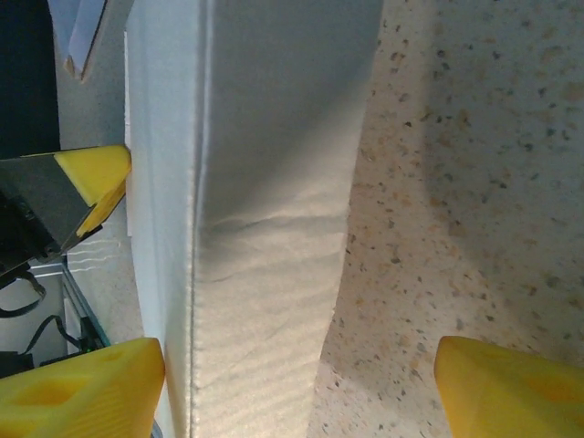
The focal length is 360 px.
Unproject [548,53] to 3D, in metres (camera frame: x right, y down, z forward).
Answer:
(0.057, -0.038, 0.079)

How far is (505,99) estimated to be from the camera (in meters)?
0.09

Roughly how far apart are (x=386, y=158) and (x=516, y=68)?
4.1 cm

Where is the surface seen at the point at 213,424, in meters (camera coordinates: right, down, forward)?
(-0.020, 0.050, 0.087)

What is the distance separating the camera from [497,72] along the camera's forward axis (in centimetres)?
8.7

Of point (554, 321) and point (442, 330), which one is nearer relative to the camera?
point (554, 321)

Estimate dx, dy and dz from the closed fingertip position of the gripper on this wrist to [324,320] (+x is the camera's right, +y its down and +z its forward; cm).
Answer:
(0.7, -0.9, 0.0)

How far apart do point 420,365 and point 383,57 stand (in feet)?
0.32

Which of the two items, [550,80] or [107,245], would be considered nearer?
[550,80]

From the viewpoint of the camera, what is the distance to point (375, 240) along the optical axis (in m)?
0.12

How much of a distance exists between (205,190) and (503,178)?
73mm

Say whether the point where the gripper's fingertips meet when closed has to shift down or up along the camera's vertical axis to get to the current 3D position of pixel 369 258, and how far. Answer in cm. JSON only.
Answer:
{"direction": "up", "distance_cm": 2.2}

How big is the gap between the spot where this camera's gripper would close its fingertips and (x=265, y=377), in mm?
10

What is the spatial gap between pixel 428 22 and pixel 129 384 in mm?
120

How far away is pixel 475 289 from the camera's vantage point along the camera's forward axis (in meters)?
0.10

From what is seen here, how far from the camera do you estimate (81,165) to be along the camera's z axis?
8.11 inches

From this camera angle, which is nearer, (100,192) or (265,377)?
(265,377)

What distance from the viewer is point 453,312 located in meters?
0.10

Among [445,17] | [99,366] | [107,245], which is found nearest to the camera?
[99,366]

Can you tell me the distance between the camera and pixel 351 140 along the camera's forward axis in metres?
0.08

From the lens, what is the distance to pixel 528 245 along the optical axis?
0.281 feet

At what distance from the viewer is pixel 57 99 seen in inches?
23.12

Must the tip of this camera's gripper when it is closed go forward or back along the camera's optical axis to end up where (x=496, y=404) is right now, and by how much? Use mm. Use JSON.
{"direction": "back", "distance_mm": 27}

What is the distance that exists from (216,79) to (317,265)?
0.05 metres

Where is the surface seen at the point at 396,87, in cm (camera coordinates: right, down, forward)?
(3.2, -4.2, 10.9)

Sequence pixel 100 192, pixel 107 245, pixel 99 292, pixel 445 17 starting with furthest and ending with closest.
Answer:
pixel 99 292 > pixel 107 245 > pixel 100 192 > pixel 445 17

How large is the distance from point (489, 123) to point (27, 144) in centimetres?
74.5
